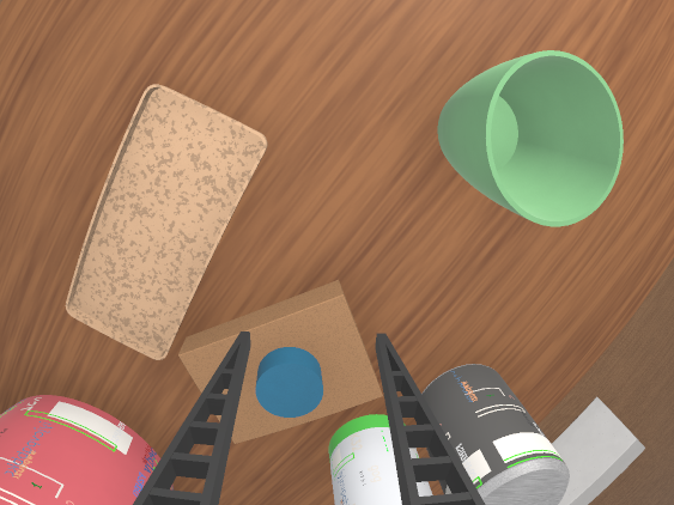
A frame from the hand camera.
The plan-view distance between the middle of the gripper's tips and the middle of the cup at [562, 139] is 13.7 cm.
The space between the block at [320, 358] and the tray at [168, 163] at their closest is 0.7 cm.
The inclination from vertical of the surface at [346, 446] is 0°.
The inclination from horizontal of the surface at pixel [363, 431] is 89°.
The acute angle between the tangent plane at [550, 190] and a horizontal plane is 85°.
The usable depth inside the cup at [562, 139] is 8.4 cm.
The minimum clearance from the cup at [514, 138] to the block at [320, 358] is 9.3 cm.
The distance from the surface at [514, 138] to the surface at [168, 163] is 21.0 cm.
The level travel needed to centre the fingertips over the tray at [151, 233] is 9.5 cm.
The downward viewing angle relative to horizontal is 72°.
